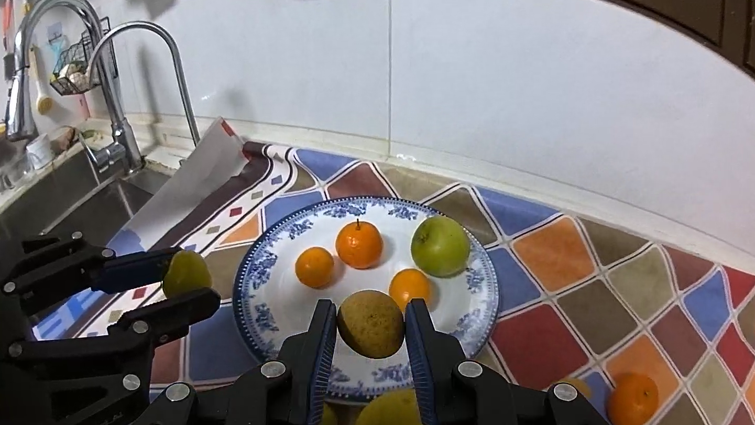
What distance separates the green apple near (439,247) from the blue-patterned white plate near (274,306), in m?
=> Approximately 0.139 m.
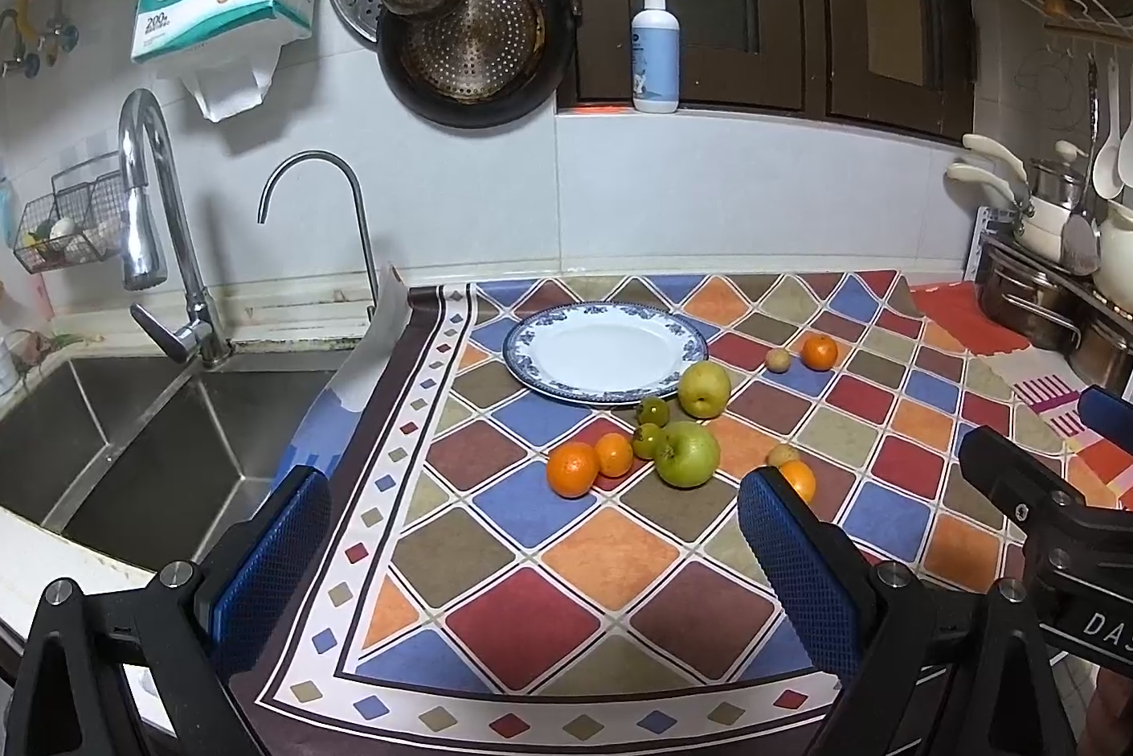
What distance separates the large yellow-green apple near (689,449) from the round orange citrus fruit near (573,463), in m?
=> Approximately 0.084 m.
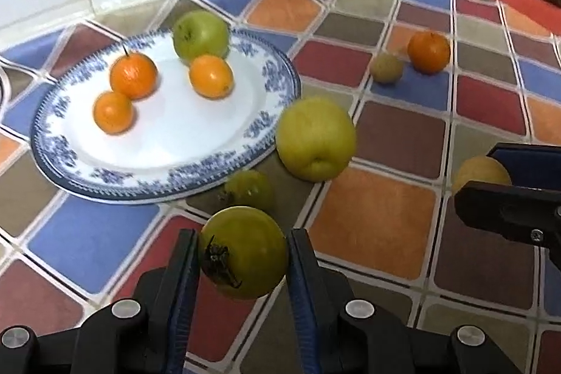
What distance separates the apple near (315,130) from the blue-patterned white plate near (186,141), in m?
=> Approximately 0.098 m.
